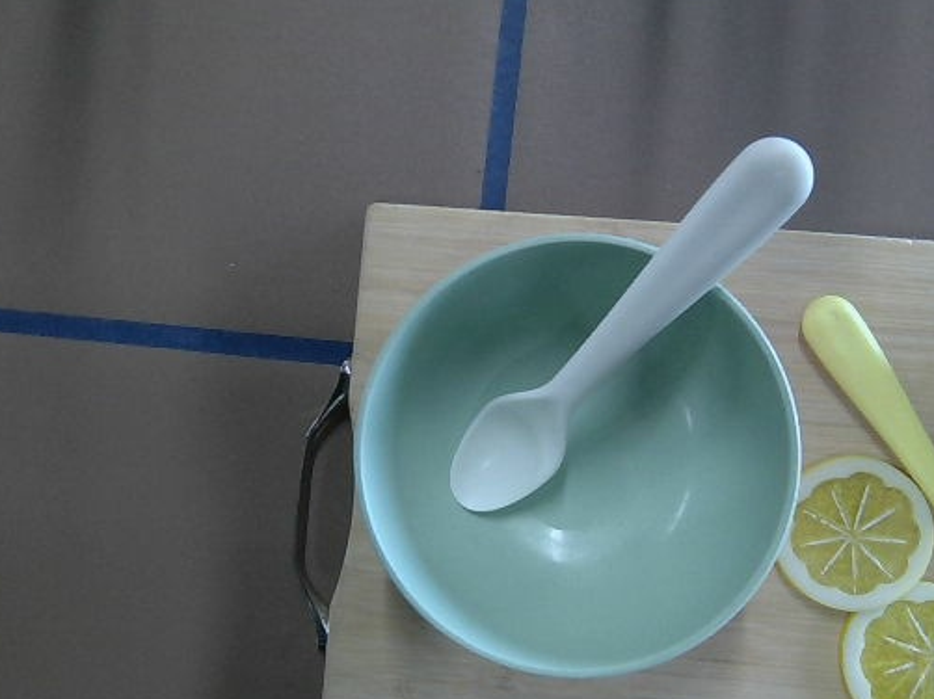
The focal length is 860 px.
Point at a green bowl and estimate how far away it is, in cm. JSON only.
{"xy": [613, 569], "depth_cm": 29.9}
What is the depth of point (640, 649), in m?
0.261
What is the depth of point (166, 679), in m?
0.359
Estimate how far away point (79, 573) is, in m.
0.362
